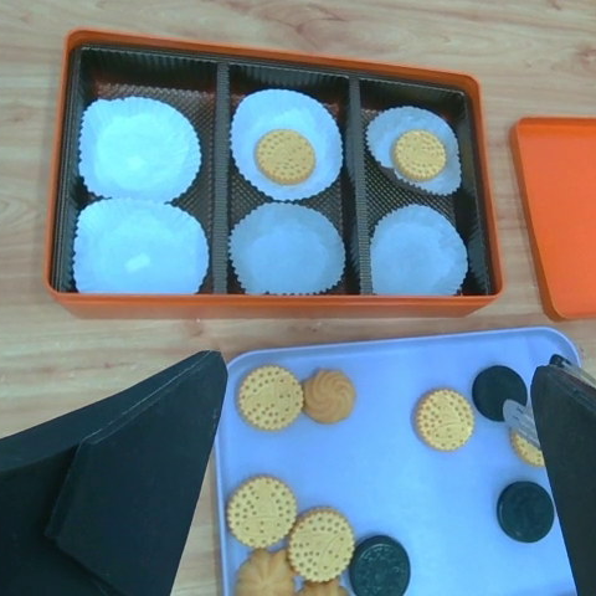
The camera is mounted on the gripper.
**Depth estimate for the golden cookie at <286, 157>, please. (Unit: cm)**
43.7 cm

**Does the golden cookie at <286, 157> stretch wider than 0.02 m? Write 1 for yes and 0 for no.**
1

